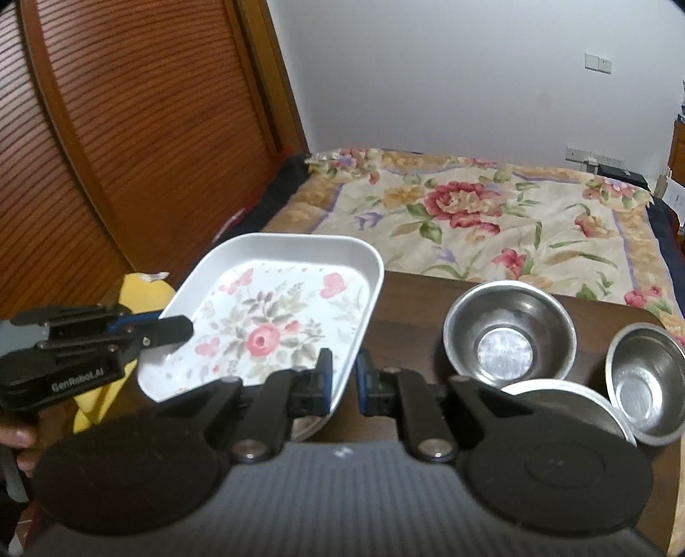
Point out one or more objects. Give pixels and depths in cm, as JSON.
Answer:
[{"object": "louvred wooden wardrobe", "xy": [107, 150], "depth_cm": 57.7}, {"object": "tray", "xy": [274, 326], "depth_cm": 18.2}, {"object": "steel plate", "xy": [570, 399], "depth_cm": 18.5}, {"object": "table", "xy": [411, 309], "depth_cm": 35.4}]

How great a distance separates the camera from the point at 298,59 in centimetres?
173.0

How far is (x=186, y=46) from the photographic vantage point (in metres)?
0.675

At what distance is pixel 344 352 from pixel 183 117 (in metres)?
0.933

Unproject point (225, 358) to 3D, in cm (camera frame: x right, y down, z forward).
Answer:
(-7.0, 4.5, 17.5)

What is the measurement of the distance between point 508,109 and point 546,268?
1.291 metres

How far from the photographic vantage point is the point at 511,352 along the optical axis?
0.280 meters

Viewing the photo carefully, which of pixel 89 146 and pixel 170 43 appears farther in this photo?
pixel 170 43

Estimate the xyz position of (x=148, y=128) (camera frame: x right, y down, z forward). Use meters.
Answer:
(-0.535, -0.419, 0.669)

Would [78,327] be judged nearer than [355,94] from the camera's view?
Yes

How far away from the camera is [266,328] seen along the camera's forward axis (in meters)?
0.182

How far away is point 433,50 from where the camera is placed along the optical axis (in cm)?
138.6

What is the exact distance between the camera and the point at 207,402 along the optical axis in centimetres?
7.4

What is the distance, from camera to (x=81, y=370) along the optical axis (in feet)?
0.375

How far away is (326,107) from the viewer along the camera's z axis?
194.5cm

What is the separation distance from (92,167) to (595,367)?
3.262 feet

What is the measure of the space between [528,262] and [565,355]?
0.574 m

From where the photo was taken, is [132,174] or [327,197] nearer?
[132,174]
